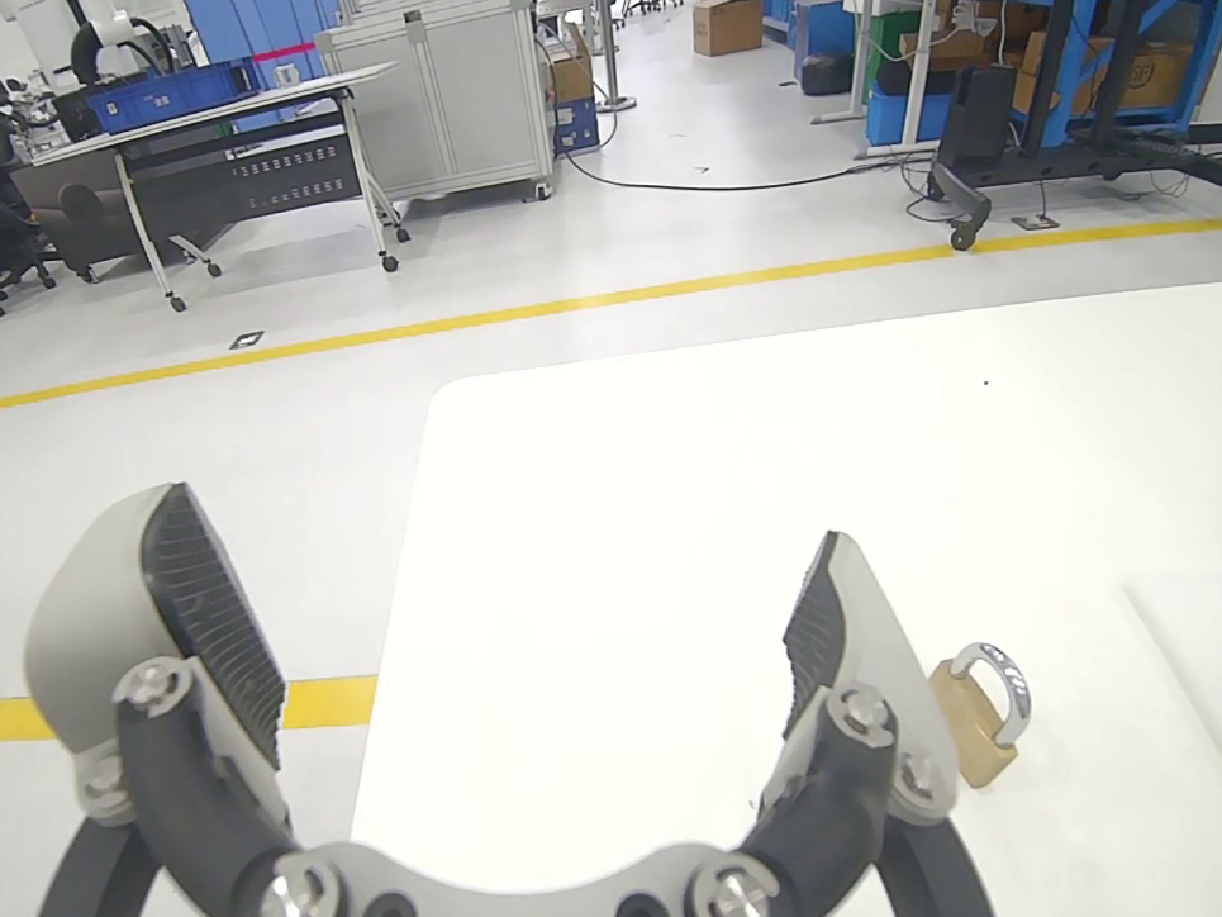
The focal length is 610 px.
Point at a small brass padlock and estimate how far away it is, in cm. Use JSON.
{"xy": [975, 714], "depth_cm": 24.8}
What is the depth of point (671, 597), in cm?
33.9
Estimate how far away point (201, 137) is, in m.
2.511
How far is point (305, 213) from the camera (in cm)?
344.7
